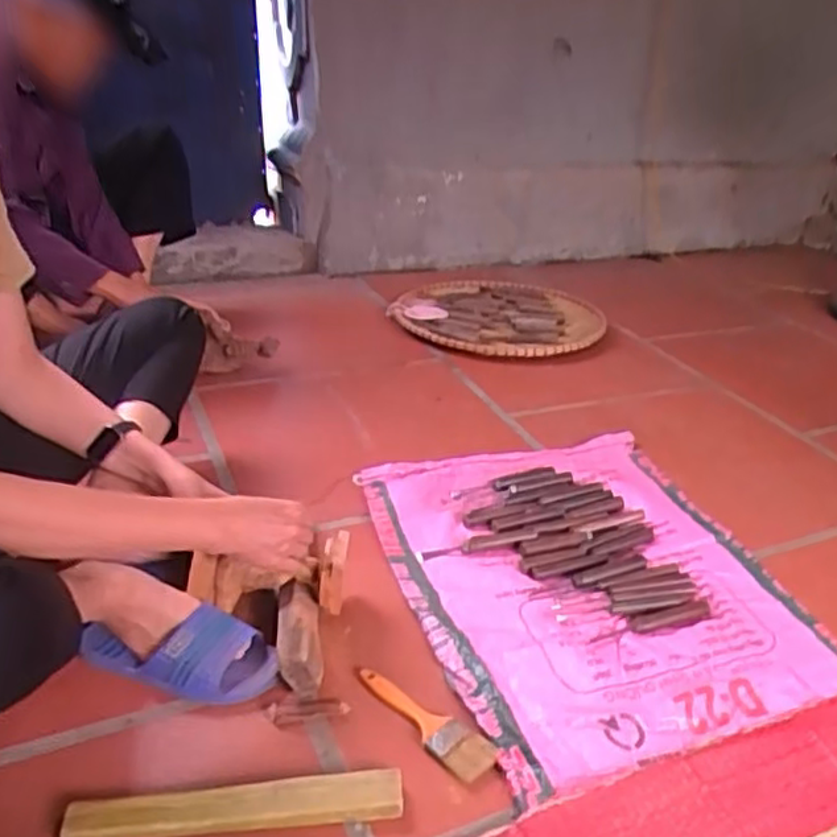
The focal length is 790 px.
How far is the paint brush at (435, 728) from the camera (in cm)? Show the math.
Opposite edges: (364, 668), (486, 773)
Actual size parallel to the image plane ≈ 16.7 cm
Apparent size = √((486 − 364)² + (773 − 668)²) = 161 px
Depth = focal length × actual size ÷ apparent size = 790 × 16.7 ÷ 161 = 81.9 cm
